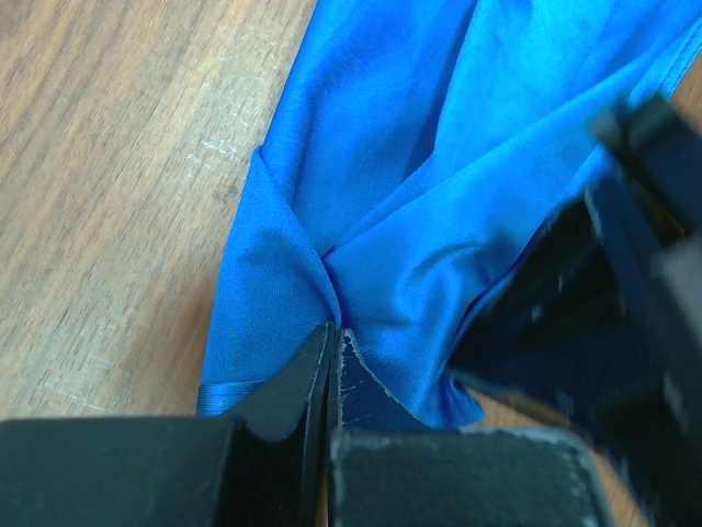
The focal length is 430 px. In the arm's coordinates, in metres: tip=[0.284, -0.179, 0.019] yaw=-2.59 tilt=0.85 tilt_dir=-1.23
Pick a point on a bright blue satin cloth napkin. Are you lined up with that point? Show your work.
Bright blue satin cloth napkin: pixel (428, 139)
Going straight down, the gripper lands at: (331, 335)
Error right in the picture ~ 0.036 m
Error up in the picture ~ 0.072 m
Picture right, in the arm's axes = (cos(yaw), sin(yaw)) = (cos(-2.59), sin(-2.59)) = (-0.852, -0.524)
Picture up, in the arm's axes = (-sin(yaw), cos(yaw)) = (0.524, -0.852)
Move = error right * picture right + error up * picture up = 0.036 * (-0.852, -0.524) + 0.072 * (0.524, -0.852) = (0.007, -0.080) m
New position = tip + move = (0.284, -0.179) + (0.007, -0.080) = (0.291, -0.259) m
Distance to move = sqrt(0.007**2 + (-0.080)**2) = 0.080 m
Lined up (within 0.02 m)? 0.080 >= 0.02, so no
